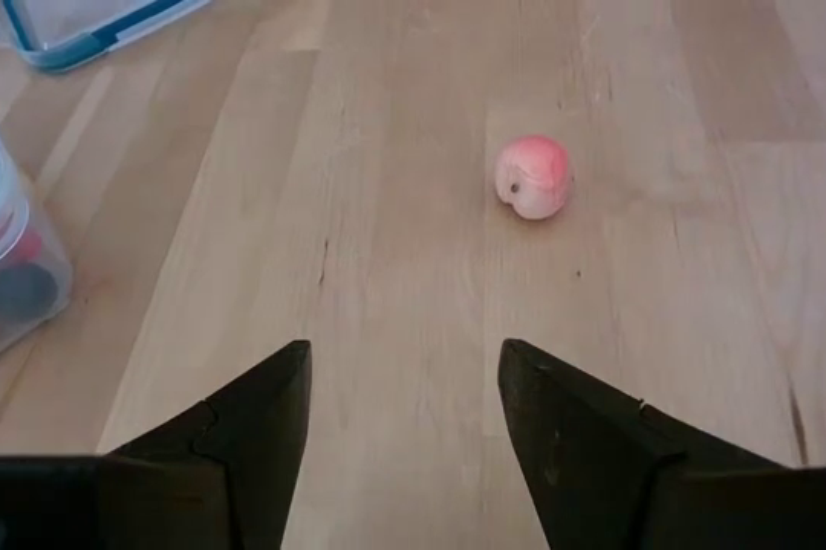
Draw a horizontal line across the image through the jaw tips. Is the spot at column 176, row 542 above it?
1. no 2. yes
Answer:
1
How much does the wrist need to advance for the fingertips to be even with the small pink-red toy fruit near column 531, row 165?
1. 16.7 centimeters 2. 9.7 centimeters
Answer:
2
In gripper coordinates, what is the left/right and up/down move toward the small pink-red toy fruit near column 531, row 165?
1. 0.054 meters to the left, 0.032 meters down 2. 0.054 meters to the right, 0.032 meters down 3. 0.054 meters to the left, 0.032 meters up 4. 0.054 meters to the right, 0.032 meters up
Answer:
4
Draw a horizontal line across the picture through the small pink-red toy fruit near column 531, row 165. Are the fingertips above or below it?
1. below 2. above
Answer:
1
